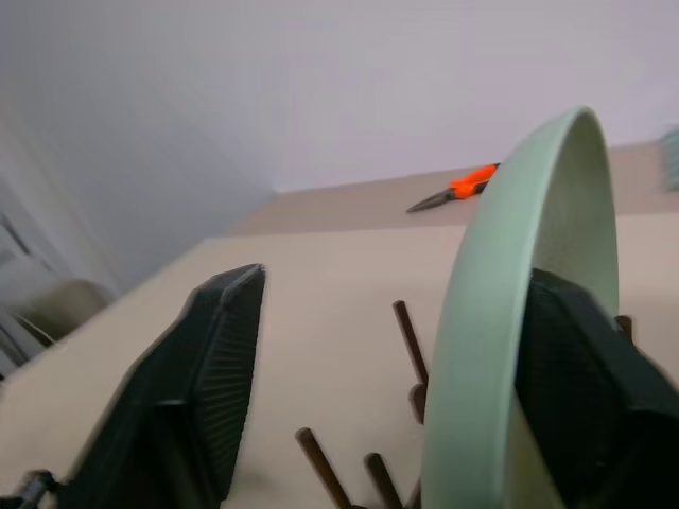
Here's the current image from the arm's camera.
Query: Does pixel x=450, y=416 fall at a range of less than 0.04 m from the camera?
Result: No
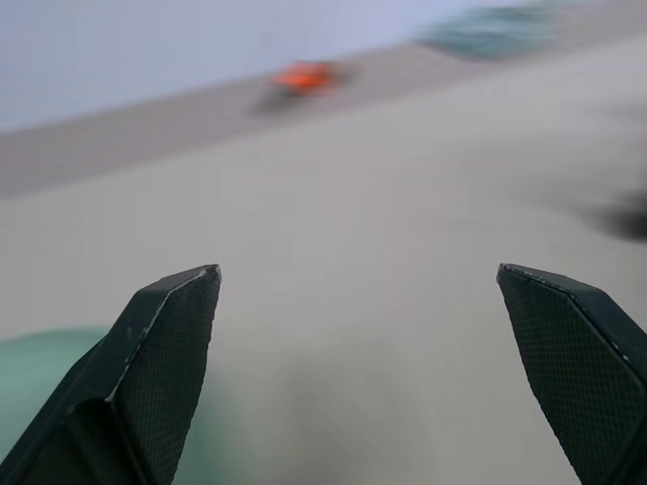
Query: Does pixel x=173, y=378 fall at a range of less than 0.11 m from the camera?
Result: Yes
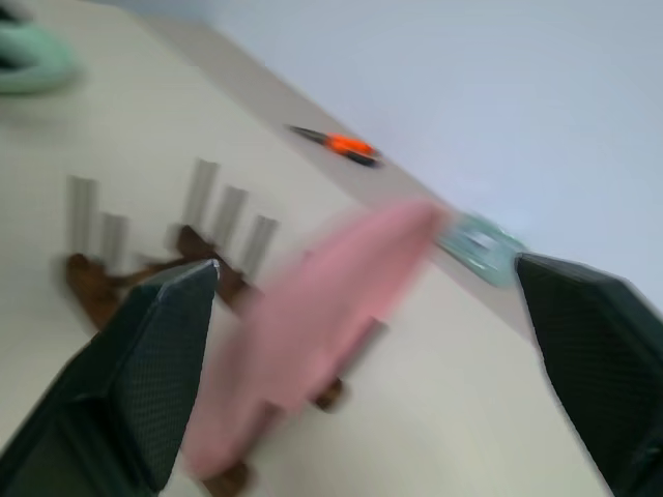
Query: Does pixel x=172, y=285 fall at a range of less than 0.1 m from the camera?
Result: Yes
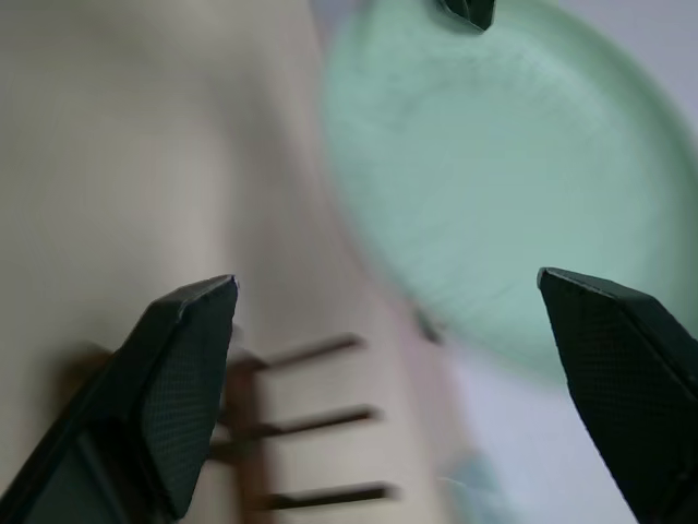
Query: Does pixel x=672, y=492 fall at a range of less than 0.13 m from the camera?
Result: Yes
